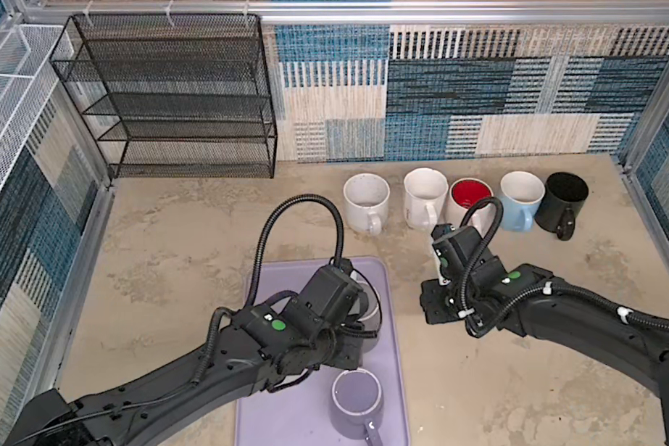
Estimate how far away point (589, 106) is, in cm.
117.6
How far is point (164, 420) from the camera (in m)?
0.48
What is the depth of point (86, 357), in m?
0.95
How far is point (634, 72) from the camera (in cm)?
110.3
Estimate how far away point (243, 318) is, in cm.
59.5
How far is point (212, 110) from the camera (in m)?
1.16
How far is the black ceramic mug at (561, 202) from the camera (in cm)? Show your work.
True size ≈ 12.0 cm
Edge pixels: (550, 230), (572, 173)
Apparent size = √((572 − 550)² + (230 − 173)²) = 61 px
Focal length ≈ 550 px
Distance from the camera = focal length × true size ÷ apparent size = 550 × 12.0 ÷ 61 = 108.2 cm
